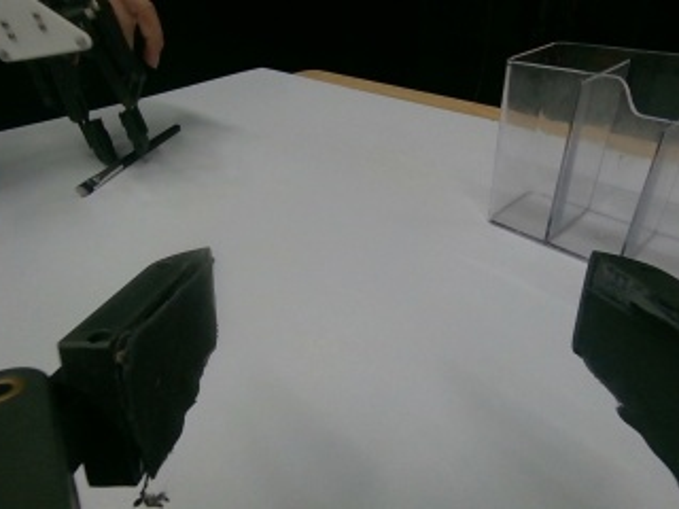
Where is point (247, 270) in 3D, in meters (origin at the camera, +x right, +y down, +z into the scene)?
(-0.054, 0.009, 0.275)

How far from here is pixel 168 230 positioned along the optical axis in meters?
0.319

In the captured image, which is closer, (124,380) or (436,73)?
(124,380)

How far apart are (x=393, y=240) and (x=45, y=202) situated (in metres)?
0.279

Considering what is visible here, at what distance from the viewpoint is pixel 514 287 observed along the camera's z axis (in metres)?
0.246

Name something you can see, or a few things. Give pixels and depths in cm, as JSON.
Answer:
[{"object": "organizer", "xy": [641, 149], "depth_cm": 21.2}, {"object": "brush", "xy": [128, 160], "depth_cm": 41.8}]

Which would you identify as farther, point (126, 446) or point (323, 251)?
point (323, 251)

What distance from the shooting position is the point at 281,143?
44.0cm

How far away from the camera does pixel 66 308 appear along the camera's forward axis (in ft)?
0.839

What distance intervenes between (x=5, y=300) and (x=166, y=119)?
0.309 metres

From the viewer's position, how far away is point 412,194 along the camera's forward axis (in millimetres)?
341

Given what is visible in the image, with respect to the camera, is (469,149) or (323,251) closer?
(323,251)

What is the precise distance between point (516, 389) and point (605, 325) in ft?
0.387

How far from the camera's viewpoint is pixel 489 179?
353 millimetres

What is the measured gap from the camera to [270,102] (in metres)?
0.549

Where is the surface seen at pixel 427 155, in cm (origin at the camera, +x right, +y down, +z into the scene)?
(7.6, -8.5, 39.5)

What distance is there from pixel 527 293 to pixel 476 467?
107 millimetres

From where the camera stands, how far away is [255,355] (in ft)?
0.718
